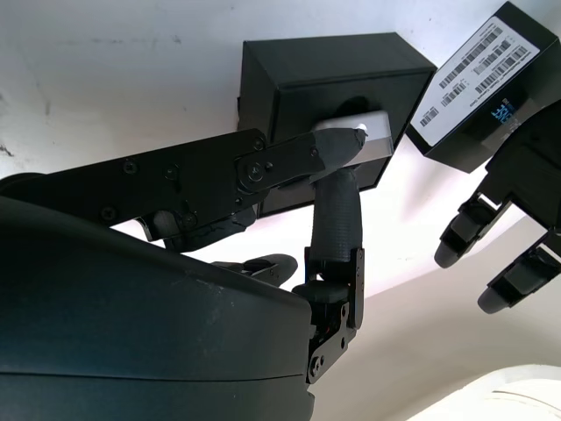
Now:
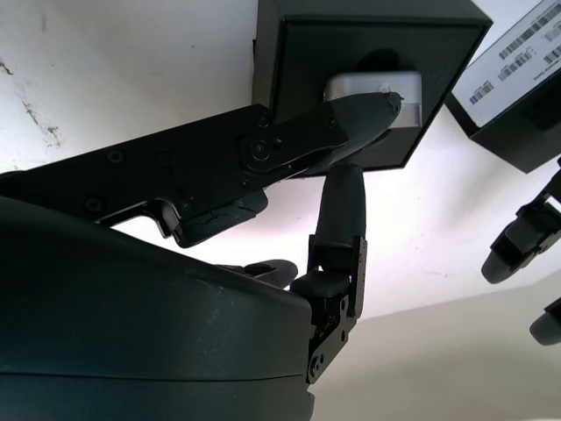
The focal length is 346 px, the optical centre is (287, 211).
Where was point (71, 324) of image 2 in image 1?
on the gripper
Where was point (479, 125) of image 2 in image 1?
[431, 145]
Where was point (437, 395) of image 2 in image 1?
[409, 365]
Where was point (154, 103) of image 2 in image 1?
hidden
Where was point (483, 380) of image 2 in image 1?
[446, 344]
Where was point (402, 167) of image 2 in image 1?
[375, 186]
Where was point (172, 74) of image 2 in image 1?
[165, 134]
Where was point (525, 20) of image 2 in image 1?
[456, 56]
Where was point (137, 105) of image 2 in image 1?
hidden
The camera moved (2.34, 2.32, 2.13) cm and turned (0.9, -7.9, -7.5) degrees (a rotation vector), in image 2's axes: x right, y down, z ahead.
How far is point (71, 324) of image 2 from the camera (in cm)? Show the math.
Same point in image 1: it moves with the camera, so can't triangulate
Depth by eye ≈ 5.0 cm
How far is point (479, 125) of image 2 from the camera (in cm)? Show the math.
Same point in image 1: (431, 145)
Lens distortion: small
Without the rotation = (431, 145) rotated by (-0.9, 7.9, 7.5) degrees = (498, 170)
Parallax in y = 170 − 125 = 45 px
Pixels from centre = 170 − 211 = -41 px
Depth = (focal length × move down − pixels from centre × move ahead) / parallax = (346 × 2.32 − (-41) × 2.13) / 45 = (802.72 − (-87.33)) / 45 = 890.05 / 45 = 19.8 cm
